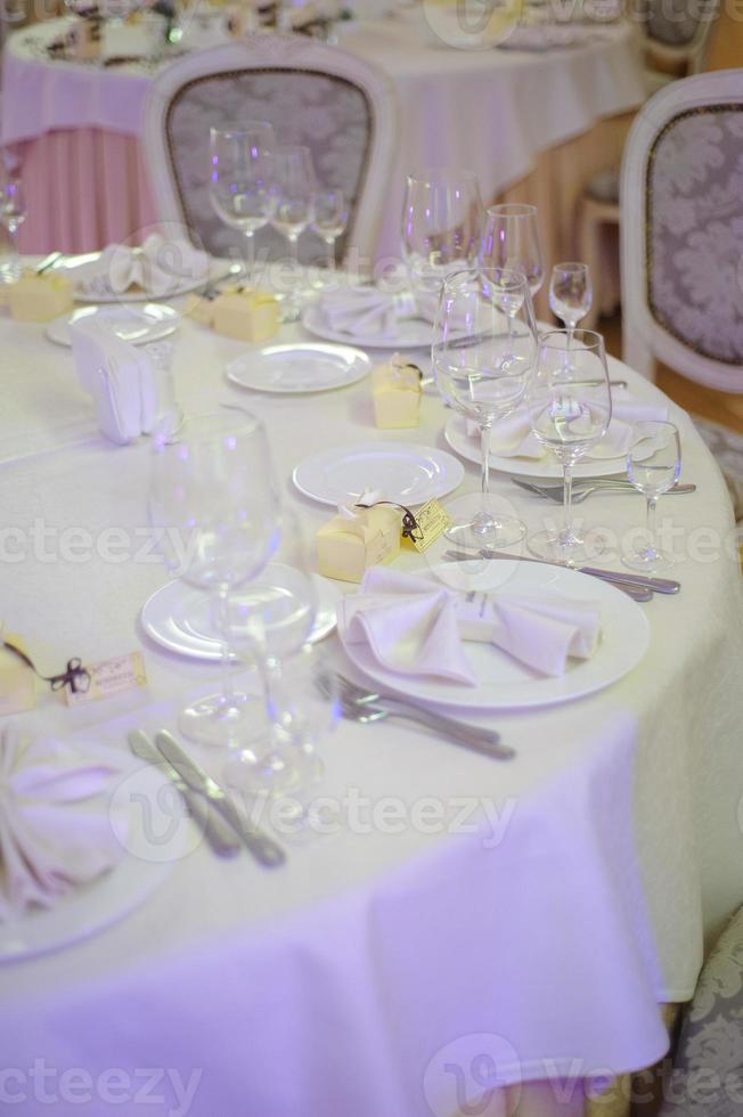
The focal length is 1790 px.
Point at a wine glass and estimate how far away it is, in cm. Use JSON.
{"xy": [215, 535], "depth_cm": 134.9}
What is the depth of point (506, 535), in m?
1.684
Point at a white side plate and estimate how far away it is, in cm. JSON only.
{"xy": [378, 472], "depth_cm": 181.6}
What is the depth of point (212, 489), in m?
1.346
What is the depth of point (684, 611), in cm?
153.6
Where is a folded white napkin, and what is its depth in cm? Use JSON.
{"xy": [455, 617], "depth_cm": 146.2}
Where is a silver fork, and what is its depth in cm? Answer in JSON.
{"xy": [593, 487], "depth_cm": 177.2}
